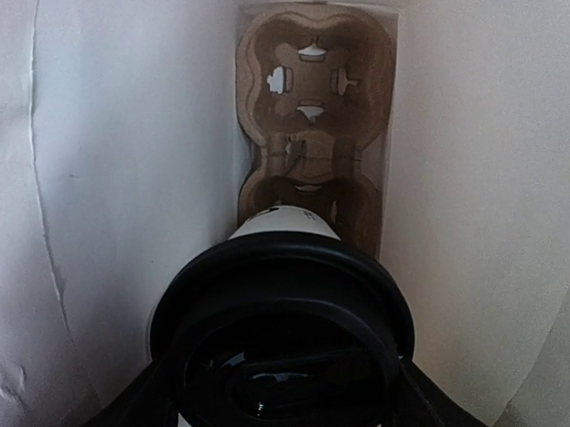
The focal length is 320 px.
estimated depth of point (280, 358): 8 cm
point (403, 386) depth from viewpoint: 7 cm
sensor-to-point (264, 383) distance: 8 cm
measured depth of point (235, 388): 8 cm
